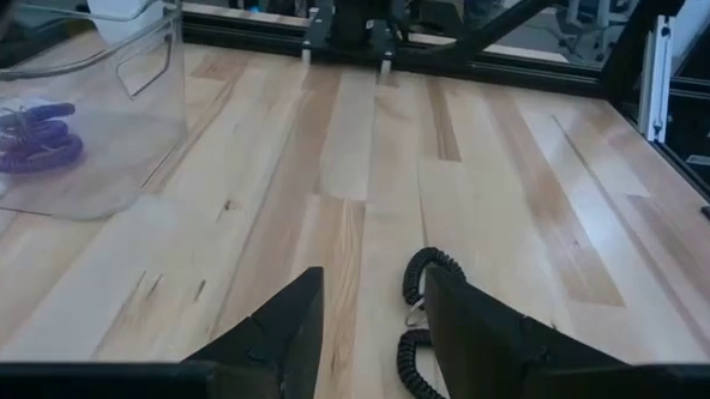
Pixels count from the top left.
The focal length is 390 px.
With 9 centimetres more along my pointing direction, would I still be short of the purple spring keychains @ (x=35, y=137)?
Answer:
Yes.
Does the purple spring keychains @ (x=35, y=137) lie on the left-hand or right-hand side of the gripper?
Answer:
Left!
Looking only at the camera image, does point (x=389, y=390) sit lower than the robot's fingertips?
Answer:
Yes.
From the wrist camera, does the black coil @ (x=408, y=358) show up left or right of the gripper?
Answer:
I'd say right.
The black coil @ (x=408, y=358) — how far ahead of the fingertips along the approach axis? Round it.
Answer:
8 centimetres forward.
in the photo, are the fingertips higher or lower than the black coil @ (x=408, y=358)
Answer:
In the photo, the fingertips appear higher than the black coil @ (x=408, y=358).
